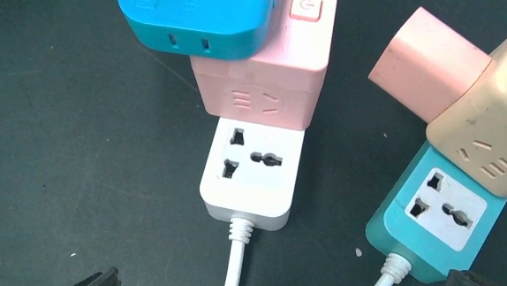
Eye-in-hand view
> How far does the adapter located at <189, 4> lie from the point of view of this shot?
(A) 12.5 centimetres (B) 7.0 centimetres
A
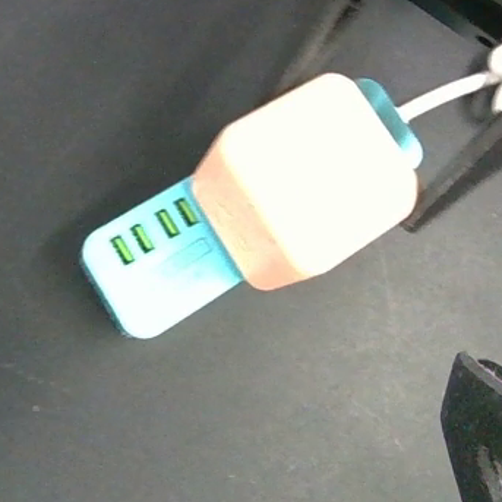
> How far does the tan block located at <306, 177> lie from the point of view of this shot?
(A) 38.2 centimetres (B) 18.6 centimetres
B
